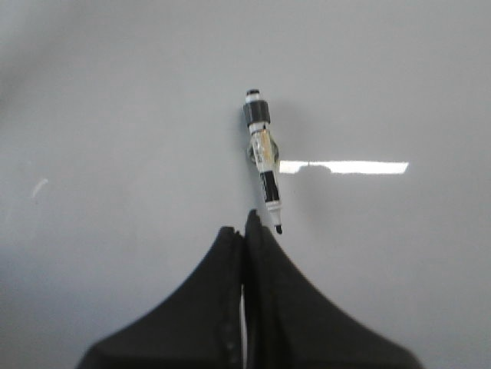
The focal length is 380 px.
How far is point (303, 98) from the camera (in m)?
0.372
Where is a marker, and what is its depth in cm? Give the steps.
Pixel: (263, 147)
Edge pixels: (250, 90), (282, 233)
Span in the image = √((282 - 250)² + (233 - 90)²) = 147 px
Real span ≈ 13.9 cm
Distance = focal length · real span / span in the image = 380 · 13.9 / 147 = 35.9 cm
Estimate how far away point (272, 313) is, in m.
0.074
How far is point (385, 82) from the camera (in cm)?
37.2
